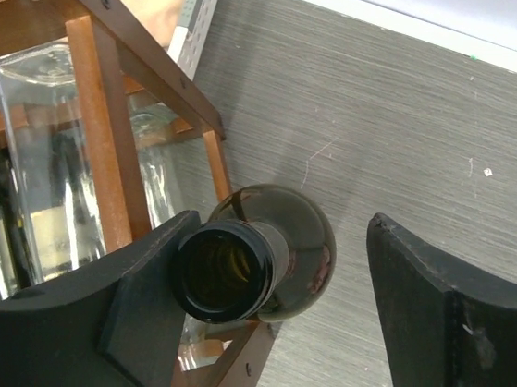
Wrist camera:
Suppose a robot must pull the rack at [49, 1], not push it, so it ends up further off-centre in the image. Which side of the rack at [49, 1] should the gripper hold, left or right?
left
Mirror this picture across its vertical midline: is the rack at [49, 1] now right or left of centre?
right
